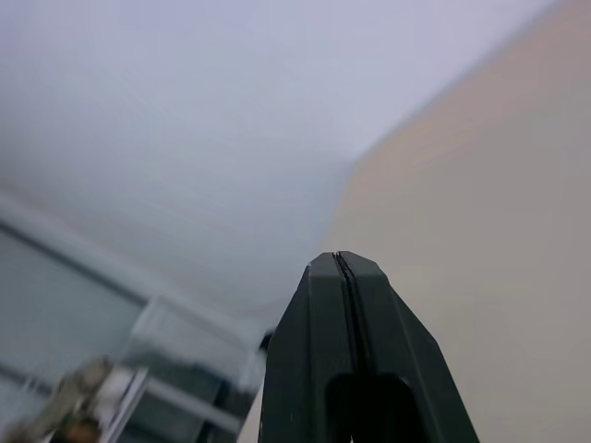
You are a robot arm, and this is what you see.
Input: The surface at (457, 71) nearer to the lens than the surface at (275, 353)?
Output: No
Input: Work out how far the surface at (295, 299) is from the camera's viewpoint. Measure in meters.
Output: 0.075 m
Input: I want to know how far the surface at (275, 353) is from the surface at (352, 350). Measure in meters.
Output: 0.013 m
Input: Need depth of the surface at (273, 365) from the camera. Measure in meters.
Output: 0.062 m
